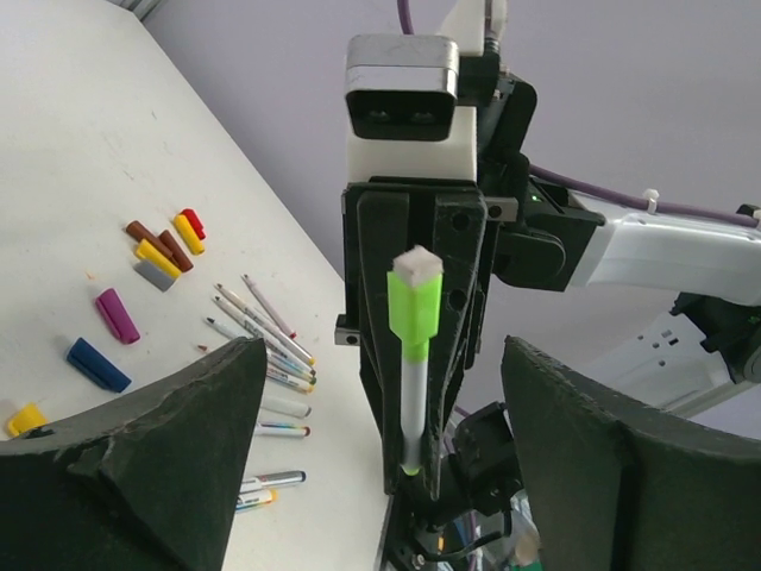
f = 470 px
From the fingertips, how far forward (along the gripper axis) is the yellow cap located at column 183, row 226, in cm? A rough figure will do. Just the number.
25
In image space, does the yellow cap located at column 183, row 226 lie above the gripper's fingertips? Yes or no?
Yes
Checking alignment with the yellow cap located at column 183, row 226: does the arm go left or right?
left
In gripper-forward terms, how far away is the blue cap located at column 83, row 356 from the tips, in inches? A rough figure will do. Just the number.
3
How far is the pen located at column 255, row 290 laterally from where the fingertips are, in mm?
139 to the left
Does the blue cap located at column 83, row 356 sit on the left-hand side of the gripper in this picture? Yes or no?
Yes
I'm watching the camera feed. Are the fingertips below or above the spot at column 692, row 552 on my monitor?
Above
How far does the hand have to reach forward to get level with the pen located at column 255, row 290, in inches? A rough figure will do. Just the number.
9
